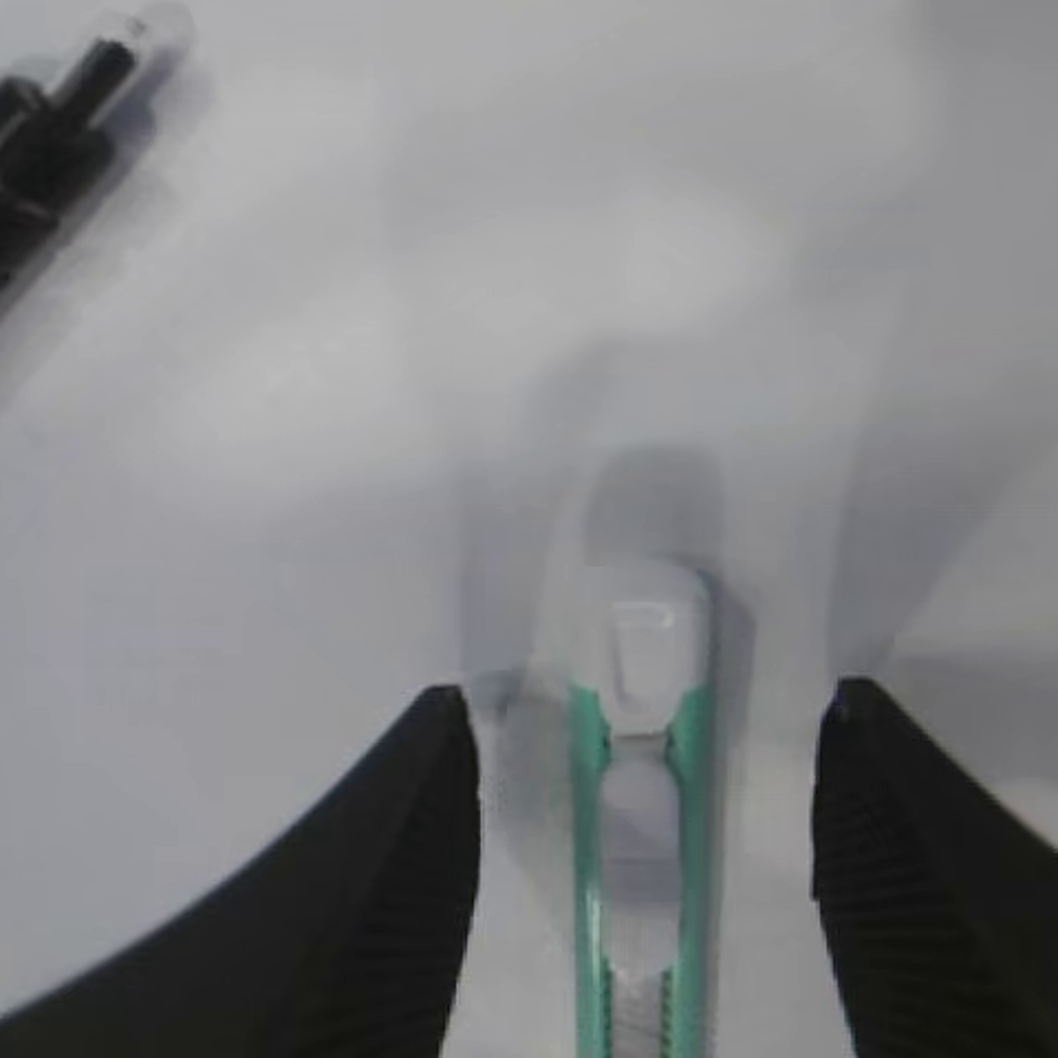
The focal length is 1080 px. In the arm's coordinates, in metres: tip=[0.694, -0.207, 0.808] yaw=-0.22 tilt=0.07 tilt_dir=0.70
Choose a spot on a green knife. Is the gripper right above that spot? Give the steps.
Green knife: pixel (646, 794)
Going straight down, the gripper lands at: (641, 713)
Error right in the image ~ 0.001 m
Error up in the image ~ -0.007 m
Image right, in the arm's axes = (cos(yaw), sin(yaw)) = (cos(-0.22), sin(-0.22)) = (0.976, -0.218)
Image up, in the arm's axes = (-sin(yaw), cos(yaw)) = (0.218, 0.976)
Move = error right * image right + error up * image up = 0.001 * (0.976, -0.218) + (-0.007) * (0.218, 0.976) = (-0.001, -0.007) m
Target = tip + move = (0.694, -0.207) + (-0.001, -0.007) = (0.693, -0.214) m
Distance to move = sqrt((-0.001)**2 + (-0.007)**2) = 0.007 m
Lined up (within 0.02 m)? 0.007 < 0.02, so yes
